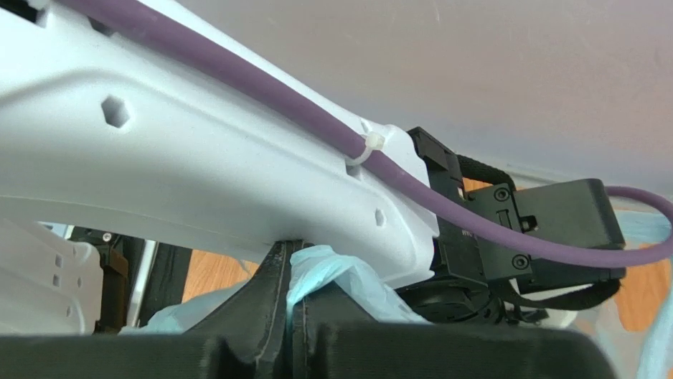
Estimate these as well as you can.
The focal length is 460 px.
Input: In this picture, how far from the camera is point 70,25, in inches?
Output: about 3.2 inches
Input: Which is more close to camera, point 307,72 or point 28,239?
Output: point 28,239
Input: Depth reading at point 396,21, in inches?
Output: about 18.3 inches
